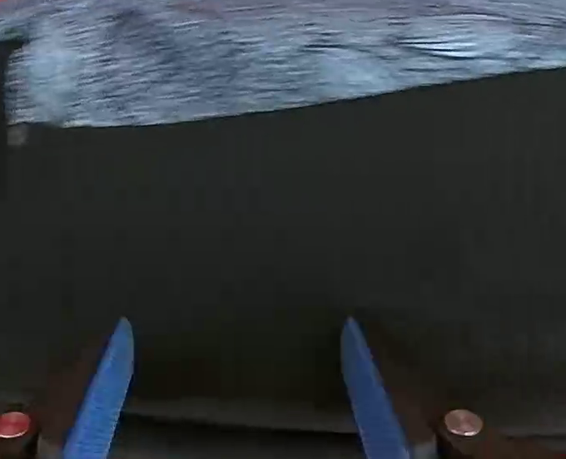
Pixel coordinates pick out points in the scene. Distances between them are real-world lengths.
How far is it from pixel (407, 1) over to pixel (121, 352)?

13.1cm

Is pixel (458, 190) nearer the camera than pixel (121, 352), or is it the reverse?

pixel (121, 352)

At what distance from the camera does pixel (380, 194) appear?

13.5cm

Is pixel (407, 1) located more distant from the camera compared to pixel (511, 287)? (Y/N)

Y

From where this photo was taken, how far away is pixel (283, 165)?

14.2cm

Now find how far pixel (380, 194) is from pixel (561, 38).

8.0cm

